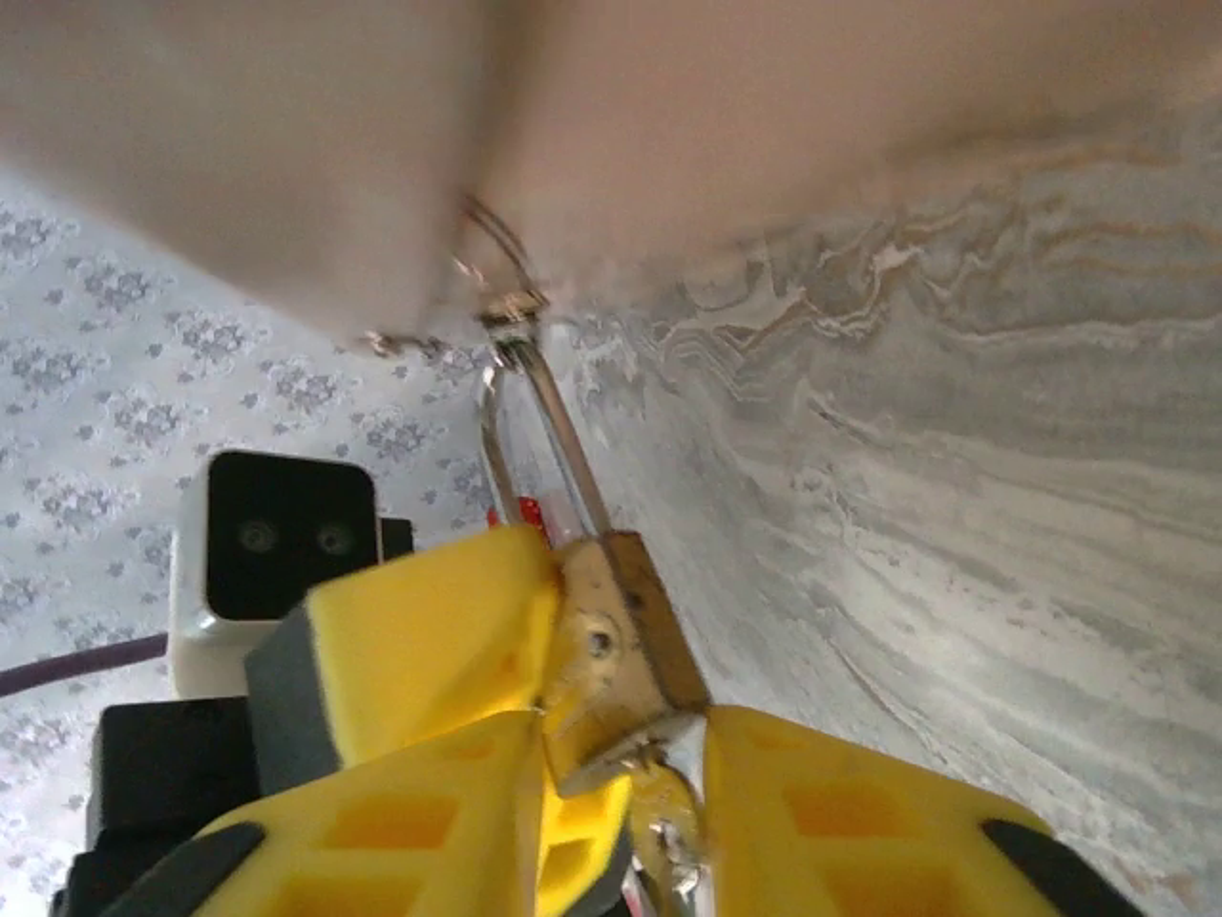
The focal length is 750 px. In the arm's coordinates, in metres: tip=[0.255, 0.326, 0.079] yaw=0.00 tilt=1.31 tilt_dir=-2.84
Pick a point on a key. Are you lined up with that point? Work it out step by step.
Key: at (661, 841)
Going straight down, the gripper lands at: (621, 741)
Offset right in the image ≈ 0.009 m
Offset up in the image ≈ -0.012 m
Image right, in the arm's axes = (cos(yaw), sin(yaw)) = (cos(0.00), sin(0.00)) = (1.000, 0.000)
Image up, in the arm's axes = (-sin(yaw), cos(yaw)) = (0.000, 1.000)
Move = offset right · image right + offset up · image up = 0.009 · (1.000, 0.000) + (-0.012) · (0.000, 1.000) = (0.009, -0.012) m
Goal = tip + move = (0.255, 0.326) + (0.009, -0.012) = (0.264, 0.314) m
Length of the move = √(0.009² + (-0.012)²) = 0.015 m
Lined up (within 0.02 m)? 0.015 < 0.02, so yes
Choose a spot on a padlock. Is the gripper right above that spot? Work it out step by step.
Padlock: at (621, 646)
Going straight down, the gripper lands at: (621, 741)
Offset right in the image ≈ -0.008 m
Offset up in the image ≈ 0.008 m
Image right, in the arm's axes = (cos(yaw), sin(yaw)) = (cos(0.00), sin(0.00)) = (1.000, 0.000)
Image up, in the arm's axes = (-sin(yaw), cos(yaw)) = (0.000, 1.000)
Move = offset right · image right + offset up · image up = -0.008 · (1.000, 0.000) + 0.008 · (0.000, 1.000) = (-0.008, 0.008) m
Goal = tip + move = (0.255, 0.326) + (-0.008, 0.008) = (0.247, 0.334) m
Length of the move = √((-0.008)² + 0.008²) = 0.011 m
Lined up (within 0.02 m)? 0.011 < 0.02, so yes
